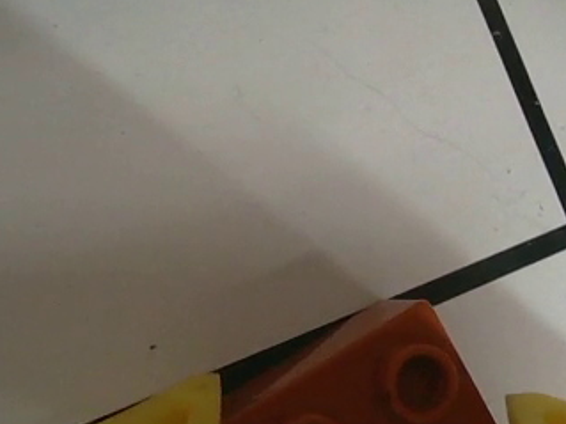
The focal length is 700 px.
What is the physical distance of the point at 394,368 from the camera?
0.282ft

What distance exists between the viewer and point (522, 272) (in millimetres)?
117

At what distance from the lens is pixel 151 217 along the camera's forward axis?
110mm

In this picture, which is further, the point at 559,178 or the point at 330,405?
the point at 559,178

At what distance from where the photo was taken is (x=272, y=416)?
8.7 cm

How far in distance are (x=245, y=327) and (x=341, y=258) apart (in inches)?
0.72

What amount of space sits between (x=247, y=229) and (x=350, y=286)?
19mm

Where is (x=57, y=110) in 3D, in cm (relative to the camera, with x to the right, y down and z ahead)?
(-3.4, -1.6, 11.0)

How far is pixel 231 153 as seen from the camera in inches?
4.44

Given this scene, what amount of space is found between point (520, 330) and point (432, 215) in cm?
2.4

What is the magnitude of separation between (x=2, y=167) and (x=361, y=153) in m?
0.055

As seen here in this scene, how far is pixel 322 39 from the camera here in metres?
0.117

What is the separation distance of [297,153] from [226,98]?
1.4cm

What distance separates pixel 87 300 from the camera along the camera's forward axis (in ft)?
0.351

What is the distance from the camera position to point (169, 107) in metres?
0.112

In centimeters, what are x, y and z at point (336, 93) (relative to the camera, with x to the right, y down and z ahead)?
(0.9, -2.0, 11.6)

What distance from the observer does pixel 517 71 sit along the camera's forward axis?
4.78 inches

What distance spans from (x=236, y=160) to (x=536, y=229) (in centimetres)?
5.3

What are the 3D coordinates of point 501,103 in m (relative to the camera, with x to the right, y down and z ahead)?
(0.039, -0.019, 0.120)

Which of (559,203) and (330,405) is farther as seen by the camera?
(559,203)
